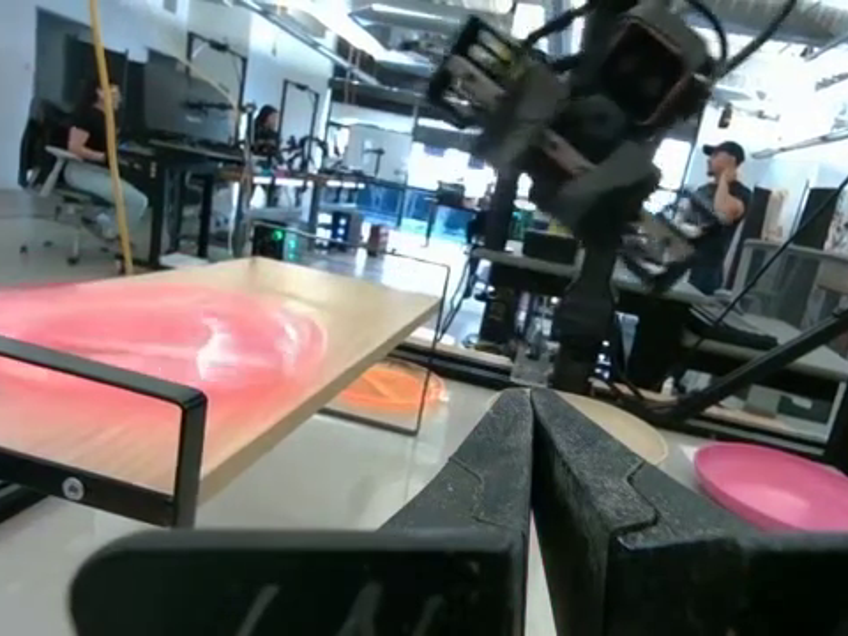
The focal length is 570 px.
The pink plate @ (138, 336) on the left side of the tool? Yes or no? yes
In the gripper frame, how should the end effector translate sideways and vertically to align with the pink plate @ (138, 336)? 187mm left, then 52mm down
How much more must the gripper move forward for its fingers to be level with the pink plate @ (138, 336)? 178mm
